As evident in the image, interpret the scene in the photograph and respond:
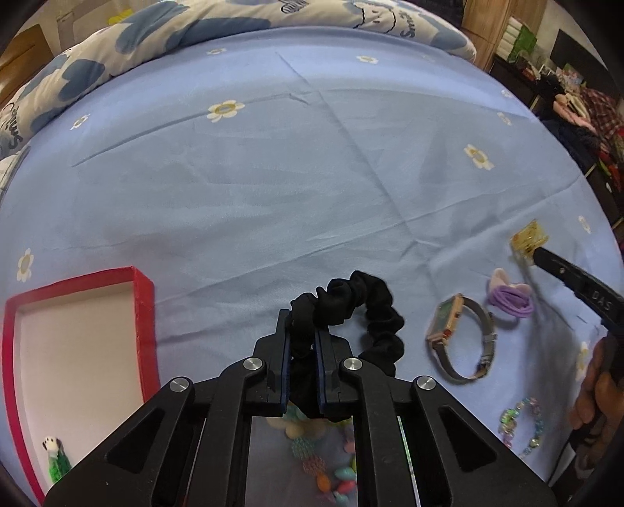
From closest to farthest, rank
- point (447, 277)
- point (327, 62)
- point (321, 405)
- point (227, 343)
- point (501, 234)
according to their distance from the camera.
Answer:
point (321, 405)
point (227, 343)
point (447, 277)
point (501, 234)
point (327, 62)

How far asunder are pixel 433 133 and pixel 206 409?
33.8 centimetres

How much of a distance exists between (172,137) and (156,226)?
0.12 metres

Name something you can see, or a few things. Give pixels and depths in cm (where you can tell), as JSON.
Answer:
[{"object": "red box", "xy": [144, 312], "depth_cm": 12.3}, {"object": "bed sheet", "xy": [234, 195], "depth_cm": 18.2}, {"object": "small green-and-white trinket", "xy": [55, 456]}, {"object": "purple hair tie", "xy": [511, 298]}, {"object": "wristwatch", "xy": [460, 339], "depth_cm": 13.7}, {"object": "pastel bead bracelet", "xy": [523, 425]}]

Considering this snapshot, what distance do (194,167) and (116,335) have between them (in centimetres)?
15.8

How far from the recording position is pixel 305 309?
0.11 m

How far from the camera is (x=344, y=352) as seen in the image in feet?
0.29

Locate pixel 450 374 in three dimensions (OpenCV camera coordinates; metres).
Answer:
(0.099, 0.078, 0.123)

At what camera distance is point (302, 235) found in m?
0.17

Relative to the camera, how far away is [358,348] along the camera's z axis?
13.3 centimetres

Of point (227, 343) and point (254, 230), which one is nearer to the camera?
point (227, 343)

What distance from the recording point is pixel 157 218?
0.559ft

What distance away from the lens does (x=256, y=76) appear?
0.28m

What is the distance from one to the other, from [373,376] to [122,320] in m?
0.16

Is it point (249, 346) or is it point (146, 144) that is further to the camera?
point (146, 144)

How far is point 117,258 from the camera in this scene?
6.07 inches

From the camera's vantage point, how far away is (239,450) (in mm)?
45

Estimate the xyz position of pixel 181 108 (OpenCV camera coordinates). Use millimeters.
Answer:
(-159, -197, 245)
